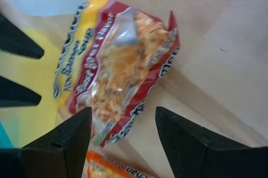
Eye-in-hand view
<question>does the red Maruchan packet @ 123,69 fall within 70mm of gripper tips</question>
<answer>yes</answer>
